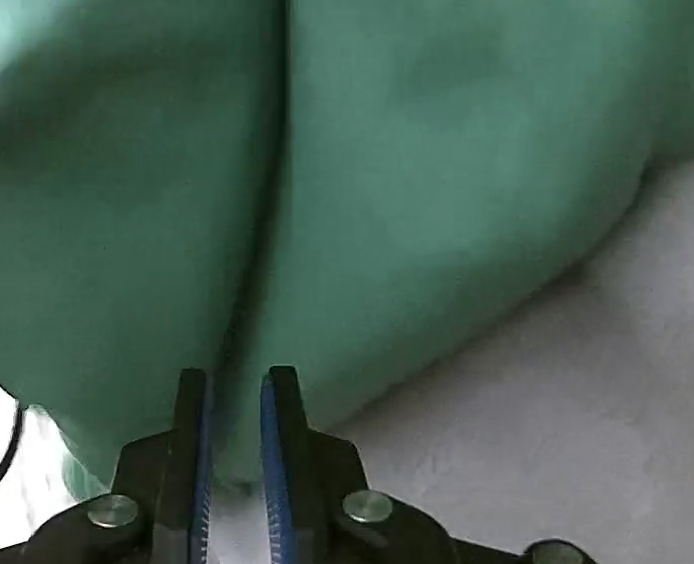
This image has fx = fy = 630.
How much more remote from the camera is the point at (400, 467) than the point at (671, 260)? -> Approx. 50 millimeters.
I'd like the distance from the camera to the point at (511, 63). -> Approx. 121 millimeters.
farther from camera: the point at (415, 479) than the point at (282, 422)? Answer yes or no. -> Yes.
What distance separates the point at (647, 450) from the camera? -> Approx. 108 millimeters.
